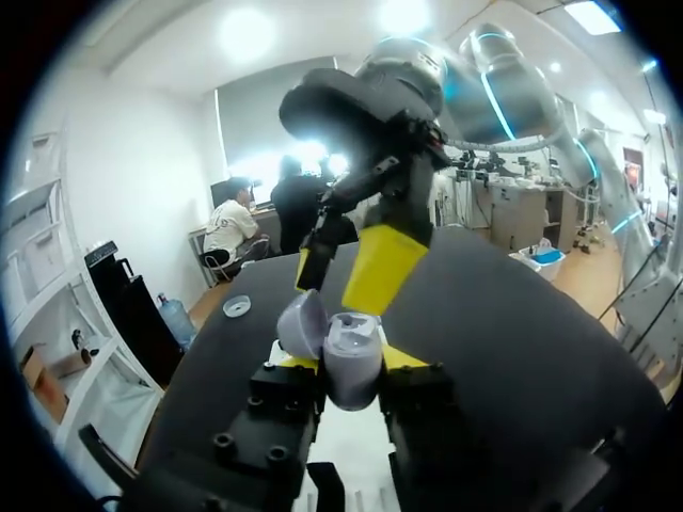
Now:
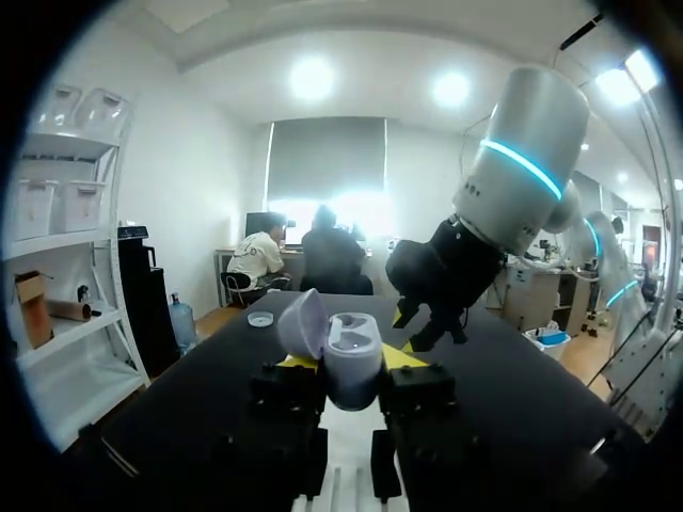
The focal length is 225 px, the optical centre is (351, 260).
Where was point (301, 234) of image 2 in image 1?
[269, 190]
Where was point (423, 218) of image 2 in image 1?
hidden
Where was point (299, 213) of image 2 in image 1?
[262, 170]
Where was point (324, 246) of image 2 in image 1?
[295, 198]
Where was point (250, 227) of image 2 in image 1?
[216, 199]
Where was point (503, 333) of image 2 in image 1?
[508, 268]
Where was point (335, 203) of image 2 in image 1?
[298, 149]
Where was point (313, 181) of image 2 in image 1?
[270, 135]
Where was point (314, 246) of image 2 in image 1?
[284, 200]
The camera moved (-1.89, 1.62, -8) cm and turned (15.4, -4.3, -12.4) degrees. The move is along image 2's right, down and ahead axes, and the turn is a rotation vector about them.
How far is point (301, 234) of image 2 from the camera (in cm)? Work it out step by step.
Match in image 1: (269, 190)
Lens distortion: too large to triangulate
Estimated depth: about 272.4 cm
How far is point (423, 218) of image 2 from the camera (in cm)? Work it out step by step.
Match in image 1: hidden, so can't triangulate
Estimated depth: about 268.4 cm
